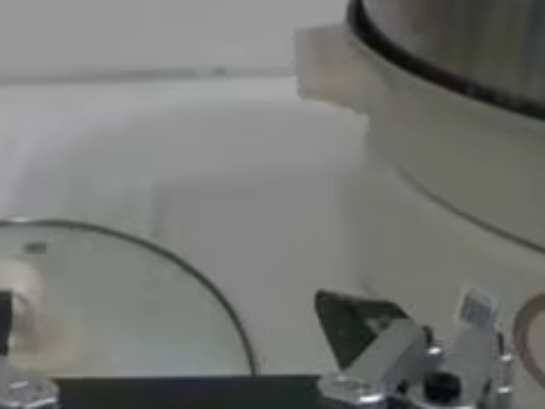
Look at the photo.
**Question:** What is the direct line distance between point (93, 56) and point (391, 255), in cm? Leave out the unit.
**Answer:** 40.4

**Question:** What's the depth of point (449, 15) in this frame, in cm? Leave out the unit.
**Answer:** 30.7

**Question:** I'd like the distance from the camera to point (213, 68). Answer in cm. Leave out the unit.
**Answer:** 70.8

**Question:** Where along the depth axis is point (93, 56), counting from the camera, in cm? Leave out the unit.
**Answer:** 68.9

